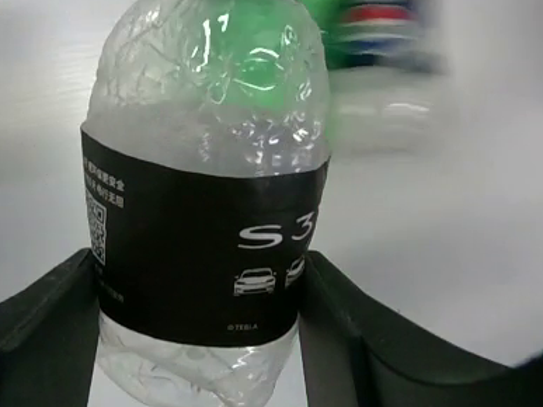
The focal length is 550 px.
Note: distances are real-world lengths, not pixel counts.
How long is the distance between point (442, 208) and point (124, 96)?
13.68 inches

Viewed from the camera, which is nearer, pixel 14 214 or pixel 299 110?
pixel 299 110

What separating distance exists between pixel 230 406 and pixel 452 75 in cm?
34.4

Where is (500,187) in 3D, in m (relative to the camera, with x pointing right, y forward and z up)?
(0.181, 0.452, 0.013)

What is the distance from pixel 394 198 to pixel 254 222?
0.294 metres

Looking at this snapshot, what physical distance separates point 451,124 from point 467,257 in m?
0.103

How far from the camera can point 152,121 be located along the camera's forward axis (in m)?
0.101

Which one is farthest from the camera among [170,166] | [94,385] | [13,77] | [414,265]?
[414,265]

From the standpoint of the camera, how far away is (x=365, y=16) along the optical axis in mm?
288

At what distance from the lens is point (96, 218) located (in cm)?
11.6

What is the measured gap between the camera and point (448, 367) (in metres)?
0.073

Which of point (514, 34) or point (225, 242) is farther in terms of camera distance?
point (514, 34)

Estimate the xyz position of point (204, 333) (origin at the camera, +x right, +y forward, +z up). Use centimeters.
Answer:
(-1.5, 11.7, -2.8)

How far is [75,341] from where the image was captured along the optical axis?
11.6 cm

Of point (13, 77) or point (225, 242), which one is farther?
point (13, 77)

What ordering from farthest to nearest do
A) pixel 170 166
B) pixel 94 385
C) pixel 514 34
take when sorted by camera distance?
pixel 514 34, pixel 94 385, pixel 170 166

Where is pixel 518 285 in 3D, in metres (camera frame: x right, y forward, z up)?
(0.204, 0.474, -0.068)

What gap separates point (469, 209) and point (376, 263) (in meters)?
0.102

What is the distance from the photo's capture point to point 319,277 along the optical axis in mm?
121

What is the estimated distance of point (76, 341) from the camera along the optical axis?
11.8cm

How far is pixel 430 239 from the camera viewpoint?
16.08 inches

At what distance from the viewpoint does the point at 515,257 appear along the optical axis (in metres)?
0.470

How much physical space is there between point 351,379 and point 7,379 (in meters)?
0.053
